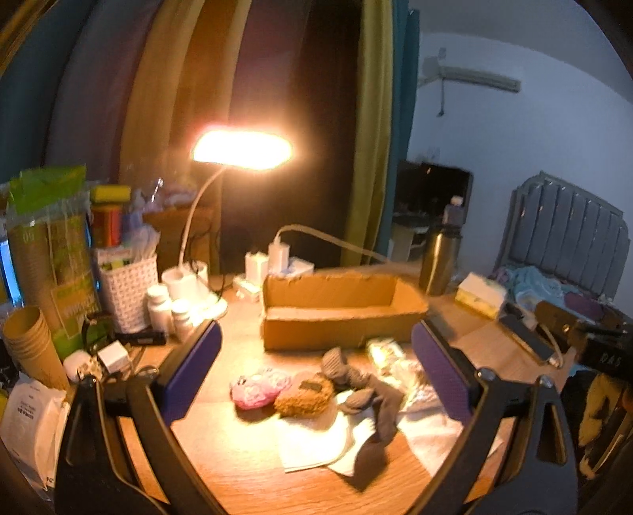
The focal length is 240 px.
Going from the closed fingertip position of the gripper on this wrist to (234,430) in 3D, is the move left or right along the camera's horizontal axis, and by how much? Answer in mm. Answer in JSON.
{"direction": "left", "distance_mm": 86}

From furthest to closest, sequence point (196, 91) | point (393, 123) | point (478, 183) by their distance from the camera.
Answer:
point (478, 183) → point (393, 123) → point (196, 91)

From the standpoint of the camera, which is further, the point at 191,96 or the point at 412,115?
the point at 412,115

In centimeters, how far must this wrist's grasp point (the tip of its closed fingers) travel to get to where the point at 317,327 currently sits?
20.1

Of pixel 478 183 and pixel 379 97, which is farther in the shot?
pixel 478 183

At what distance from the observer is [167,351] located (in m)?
0.29

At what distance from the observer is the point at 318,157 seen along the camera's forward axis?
1013 mm

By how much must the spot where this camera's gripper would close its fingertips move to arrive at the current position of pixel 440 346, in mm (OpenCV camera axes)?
(51, 2, -48)

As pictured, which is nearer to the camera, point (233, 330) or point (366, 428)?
point (366, 428)

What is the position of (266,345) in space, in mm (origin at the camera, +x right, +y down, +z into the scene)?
(-70, 128, 328)

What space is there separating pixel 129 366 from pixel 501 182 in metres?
2.46

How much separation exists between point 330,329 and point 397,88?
4.062 ft

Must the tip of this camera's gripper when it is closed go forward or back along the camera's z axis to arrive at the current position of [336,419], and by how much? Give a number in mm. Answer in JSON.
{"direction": "forward", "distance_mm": 98}

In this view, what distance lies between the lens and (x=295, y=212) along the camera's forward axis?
999 millimetres

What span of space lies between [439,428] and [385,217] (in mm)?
1098

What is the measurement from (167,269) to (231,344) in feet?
0.71

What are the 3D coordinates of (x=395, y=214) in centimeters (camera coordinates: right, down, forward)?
(53.1, -27.2, 151.3)

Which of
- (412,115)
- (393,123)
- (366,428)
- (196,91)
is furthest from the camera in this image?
(412,115)

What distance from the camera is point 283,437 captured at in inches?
7.89

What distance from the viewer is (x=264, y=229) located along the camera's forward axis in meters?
0.92

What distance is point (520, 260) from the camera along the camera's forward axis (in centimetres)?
156.1

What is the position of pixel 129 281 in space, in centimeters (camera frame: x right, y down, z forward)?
(-27.0, 3.8, 27.6)

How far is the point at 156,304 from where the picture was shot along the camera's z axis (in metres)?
0.29

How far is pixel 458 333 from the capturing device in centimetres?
39.6

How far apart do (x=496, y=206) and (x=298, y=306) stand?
211.3 cm

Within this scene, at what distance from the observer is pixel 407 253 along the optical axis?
133.6 centimetres

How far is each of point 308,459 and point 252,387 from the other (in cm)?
10.2
